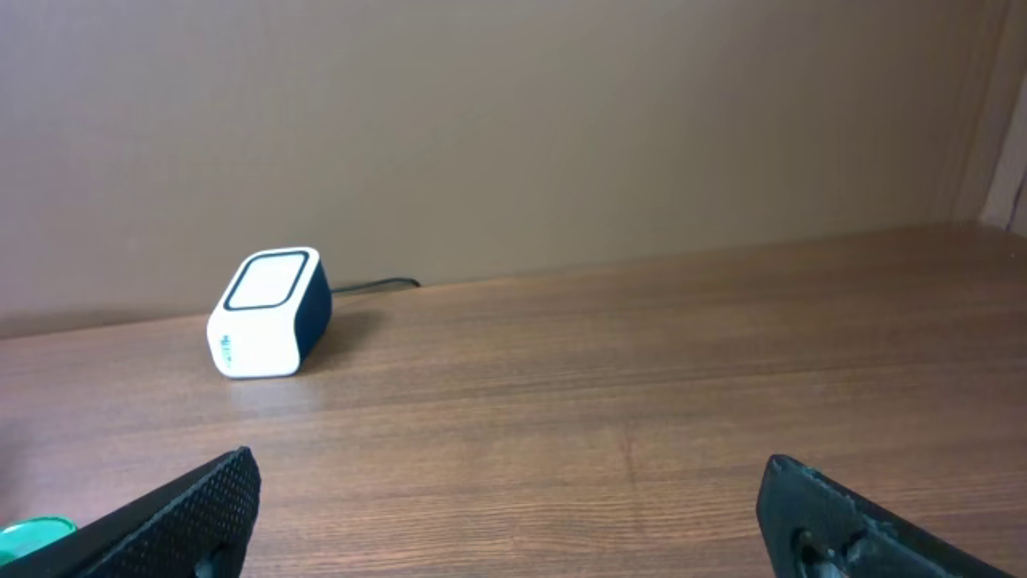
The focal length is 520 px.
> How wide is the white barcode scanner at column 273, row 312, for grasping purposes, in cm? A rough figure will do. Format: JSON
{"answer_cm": 11}
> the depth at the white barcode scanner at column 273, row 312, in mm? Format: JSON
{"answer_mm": 481}
